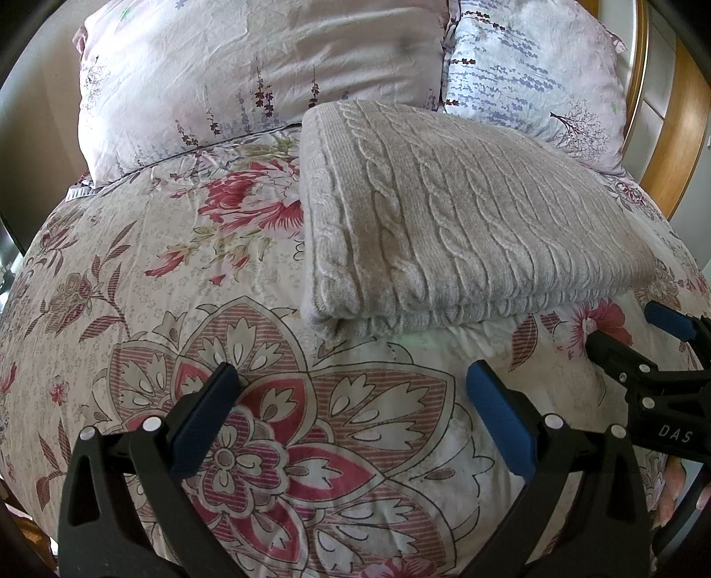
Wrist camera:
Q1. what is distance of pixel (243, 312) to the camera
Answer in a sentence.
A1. Pixel (243, 312) sits 4.8 inches from the camera.

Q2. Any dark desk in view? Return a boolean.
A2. False

